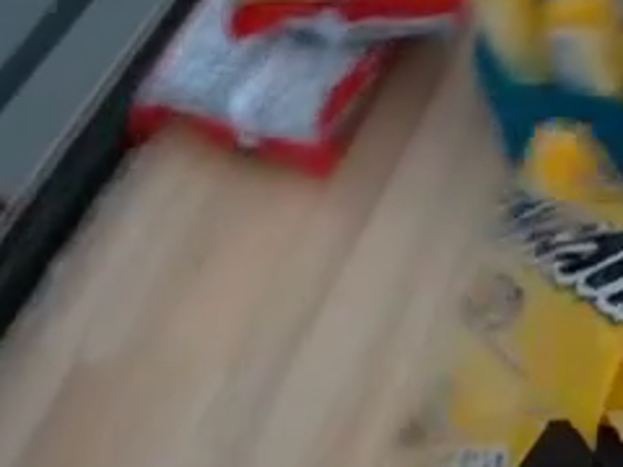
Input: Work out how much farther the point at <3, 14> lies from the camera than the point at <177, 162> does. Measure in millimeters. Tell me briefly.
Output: 1570 mm behind.
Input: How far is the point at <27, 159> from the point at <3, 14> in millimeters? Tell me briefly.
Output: Roughly 419 mm.
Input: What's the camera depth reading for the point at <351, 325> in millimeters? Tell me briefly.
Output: 374 mm or so.
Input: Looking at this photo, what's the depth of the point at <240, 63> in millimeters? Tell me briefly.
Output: Roughly 427 mm from the viewpoint.
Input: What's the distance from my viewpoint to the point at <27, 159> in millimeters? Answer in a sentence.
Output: The camera is 1770 mm from the point at <27, 159>.
